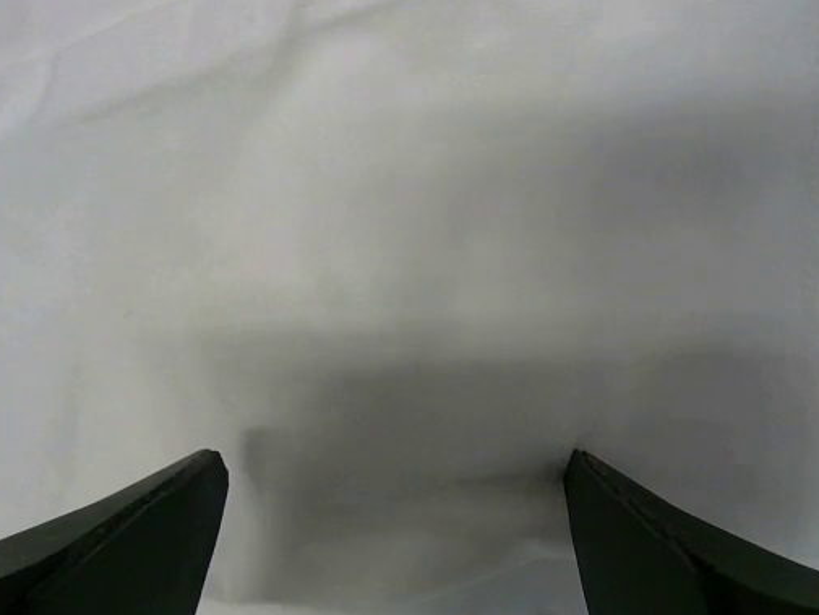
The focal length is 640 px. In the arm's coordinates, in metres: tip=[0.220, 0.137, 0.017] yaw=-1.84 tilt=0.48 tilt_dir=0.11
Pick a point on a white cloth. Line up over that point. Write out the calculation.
White cloth: at (391, 252)
Going straight down, the gripper lands at: (401, 453)
Gap right in the picture ≈ -0.001 m
Gap up in the picture ≈ 0.049 m
Picture right, in the arm's axes = (cos(yaw), sin(yaw)) = (cos(-1.84), sin(-1.84)) = (-0.266, -0.964)
Picture up, in the arm's axes = (-sin(yaw), cos(yaw)) = (0.964, -0.266)
Move = gap right · picture right + gap up · picture up = -0.001 · (-0.266, -0.964) + 0.049 · (0.964, -0.266) = (0.048, -0.012) m
Target = tip + move = (0.220, 0.137) + (0.048, -0.012) = (0.268, 0.125) m
Length of the move = √(0.048² + (-0.012)²) = 0.049 m
Lined up before the move (within 0.02 m)? 0.049 ≥ 0.02, so no
